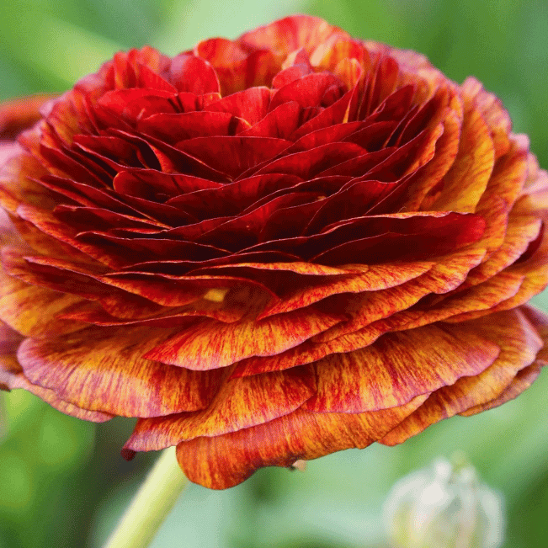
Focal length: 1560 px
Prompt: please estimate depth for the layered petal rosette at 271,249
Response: 0.188 m

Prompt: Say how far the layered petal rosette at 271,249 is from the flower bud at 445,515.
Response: 0.062 m

